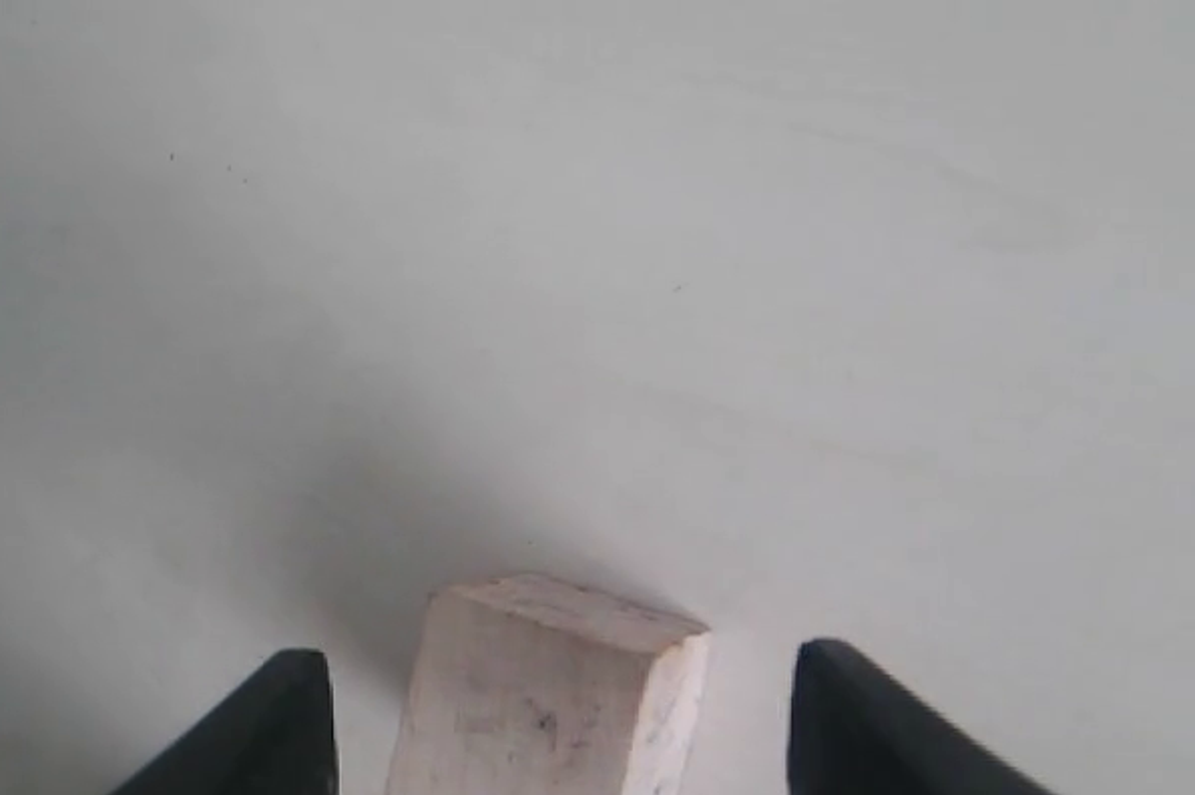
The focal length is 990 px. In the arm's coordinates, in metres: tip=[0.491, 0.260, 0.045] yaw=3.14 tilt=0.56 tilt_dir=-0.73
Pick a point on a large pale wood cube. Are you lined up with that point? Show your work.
Large pale wood cube: at (555, 691)
Going straight down, the gripper lands at: (645, 670)
Offset right in the image ≈ -0.014 m
Offset up in the image ≈ -0.004 m
Image right, in the arm's axes = (cos(yaw), sin(yaw)) = (cos(3.14), sin(3.14)) = (-1.000, 0.002)
Image up, in the arm's axes = (-sin(yaw), cos(yaw)) = (-0.002, -1.000)
Move = offset right × image right + offset up × image up = -0.014 × (-1.000, 0.002) + (-0.004) × (-0.002, -1.000) = (0.014, 0.004) m
New position = tip + move = (0.491, 0.260) + (0.014, 0.004) = (0.505, 0.264) m
Length of the move = √(0.014² + 0.004²) = 0.015 m
Lined up (within 0.02 m)? 0.015 < 0.02, so yes
